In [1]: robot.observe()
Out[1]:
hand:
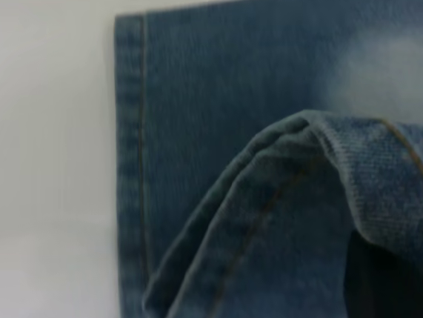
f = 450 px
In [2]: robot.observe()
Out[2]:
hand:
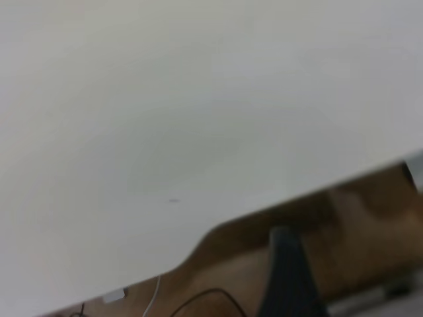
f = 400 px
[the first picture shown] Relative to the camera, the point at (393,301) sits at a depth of 90 mm.
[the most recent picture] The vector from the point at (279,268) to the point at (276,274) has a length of 3 mm.
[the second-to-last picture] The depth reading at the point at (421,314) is 85 mm.
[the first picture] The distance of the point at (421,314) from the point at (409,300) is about 5 mm.
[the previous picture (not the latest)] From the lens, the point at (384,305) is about 89 mm away.
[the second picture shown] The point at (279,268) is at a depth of 100 mm.
